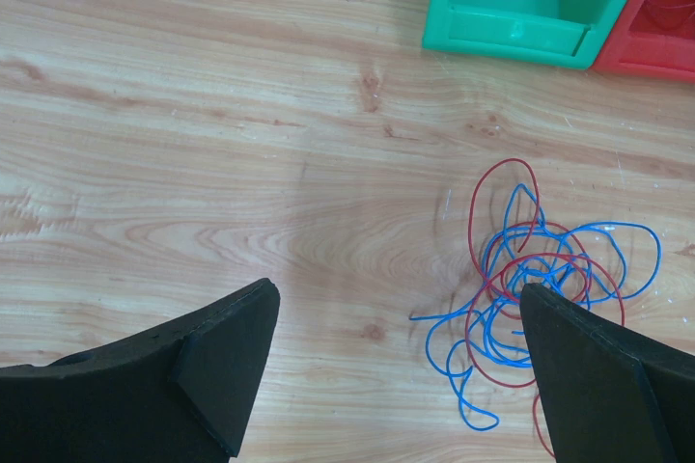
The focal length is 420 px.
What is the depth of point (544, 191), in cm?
31.4
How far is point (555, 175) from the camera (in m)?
0.316
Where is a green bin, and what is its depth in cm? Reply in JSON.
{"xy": [541, 31], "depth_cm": 26.9}
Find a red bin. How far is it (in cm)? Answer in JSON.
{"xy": [682, 55], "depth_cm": 28.9}
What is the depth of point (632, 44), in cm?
27.8
